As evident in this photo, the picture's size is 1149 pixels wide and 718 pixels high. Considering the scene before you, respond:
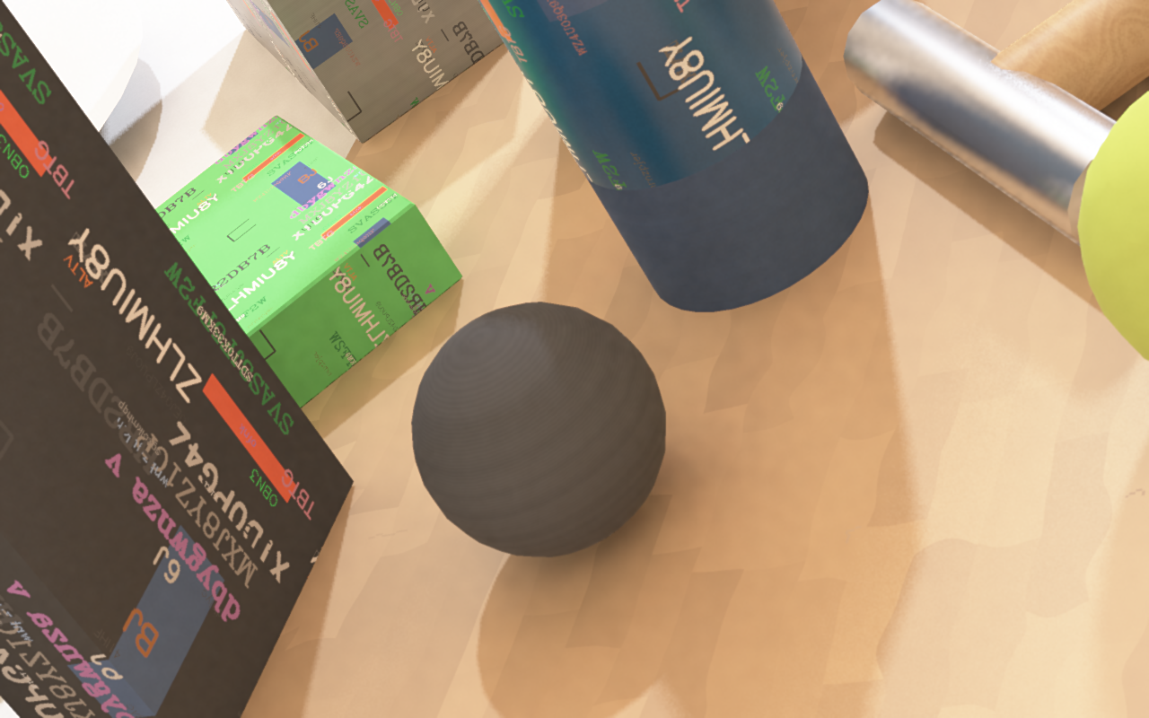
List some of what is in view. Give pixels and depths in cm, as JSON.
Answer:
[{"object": "ball", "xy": [539, 429], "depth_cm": 55.3}]

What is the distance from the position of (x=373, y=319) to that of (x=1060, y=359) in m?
0.209

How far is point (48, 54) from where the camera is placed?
94.5 centimetres

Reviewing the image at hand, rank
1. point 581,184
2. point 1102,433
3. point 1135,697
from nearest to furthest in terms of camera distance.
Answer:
point 1135,697
point 1102,433
point 581,184

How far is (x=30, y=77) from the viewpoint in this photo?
1.895 feet

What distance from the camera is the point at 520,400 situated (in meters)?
0.554

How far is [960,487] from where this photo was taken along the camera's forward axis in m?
0.544

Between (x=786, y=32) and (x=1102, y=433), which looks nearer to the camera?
(x=1102, y=433)

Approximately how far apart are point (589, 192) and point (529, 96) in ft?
0.224

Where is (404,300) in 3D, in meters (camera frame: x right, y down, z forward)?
(-0.045, -0.016, 0.698)

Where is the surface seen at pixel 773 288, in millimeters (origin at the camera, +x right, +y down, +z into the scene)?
(48, -17, 628)

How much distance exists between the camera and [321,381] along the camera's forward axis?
0.695 meters

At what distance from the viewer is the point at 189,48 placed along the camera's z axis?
0.914 meters

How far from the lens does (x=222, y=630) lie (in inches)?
23.73

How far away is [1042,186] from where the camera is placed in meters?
0.574

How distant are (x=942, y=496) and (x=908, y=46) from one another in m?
0.136

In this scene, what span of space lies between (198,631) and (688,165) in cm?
15.5
